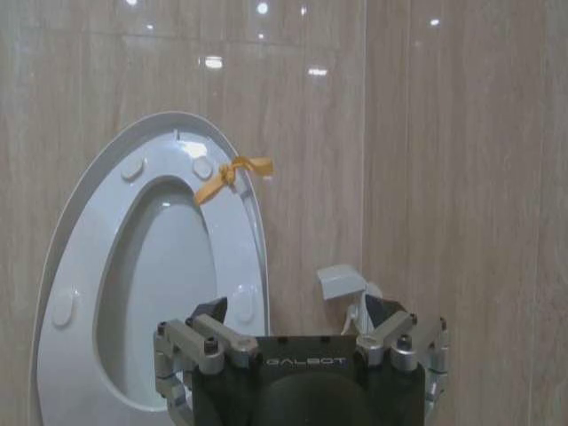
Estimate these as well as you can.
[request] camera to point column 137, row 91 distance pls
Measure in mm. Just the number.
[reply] 779
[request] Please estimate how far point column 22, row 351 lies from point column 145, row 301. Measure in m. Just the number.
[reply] 0.548
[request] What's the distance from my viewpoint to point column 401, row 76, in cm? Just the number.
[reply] 61.9
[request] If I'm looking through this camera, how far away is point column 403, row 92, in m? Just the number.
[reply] 0.609
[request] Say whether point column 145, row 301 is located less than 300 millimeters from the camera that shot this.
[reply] No
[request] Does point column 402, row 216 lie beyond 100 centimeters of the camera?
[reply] No
